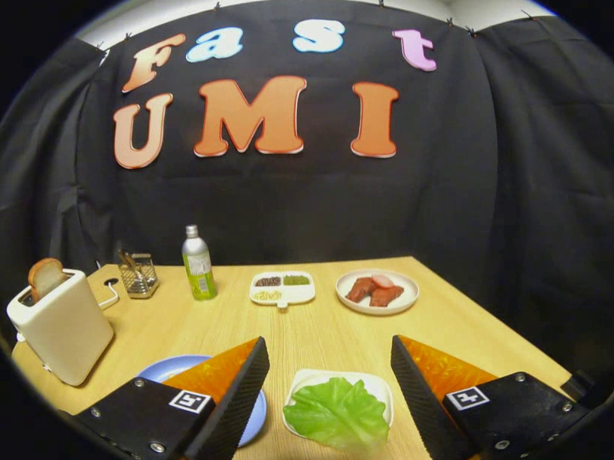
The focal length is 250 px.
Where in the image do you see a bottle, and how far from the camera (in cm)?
[197, 264], 51.2 cm

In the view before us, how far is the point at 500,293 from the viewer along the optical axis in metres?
0.70

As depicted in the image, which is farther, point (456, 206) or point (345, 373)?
point (456, 206)

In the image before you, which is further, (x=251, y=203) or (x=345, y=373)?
(x=251, y=203)

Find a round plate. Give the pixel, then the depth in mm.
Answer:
[402,290], 533 mm

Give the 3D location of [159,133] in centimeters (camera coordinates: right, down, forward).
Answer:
(-53.7, -39.9, 70.3)

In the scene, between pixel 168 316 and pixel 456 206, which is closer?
pixel 168 316

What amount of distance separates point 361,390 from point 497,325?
1.100 feet

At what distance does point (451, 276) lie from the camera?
829mm

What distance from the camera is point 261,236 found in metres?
0.82

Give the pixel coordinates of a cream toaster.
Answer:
(64, 328)

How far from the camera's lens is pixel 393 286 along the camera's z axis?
1.776 ft

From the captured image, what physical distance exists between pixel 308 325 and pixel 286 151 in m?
0.58

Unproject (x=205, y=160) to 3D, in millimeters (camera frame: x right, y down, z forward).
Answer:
(-341, -265, 742)

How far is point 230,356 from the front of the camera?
0.368 ft

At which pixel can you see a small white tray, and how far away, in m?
[369, 382], 0.273 m

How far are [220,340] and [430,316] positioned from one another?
0.42 m

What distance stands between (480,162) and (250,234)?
2.895 ft

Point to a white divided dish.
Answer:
(282,289)

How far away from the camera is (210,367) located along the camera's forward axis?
98 mm

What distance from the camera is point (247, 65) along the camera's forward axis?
640 millimetres

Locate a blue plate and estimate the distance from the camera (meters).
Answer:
(169, 365), 0.267 meters

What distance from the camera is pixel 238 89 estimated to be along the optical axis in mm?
664
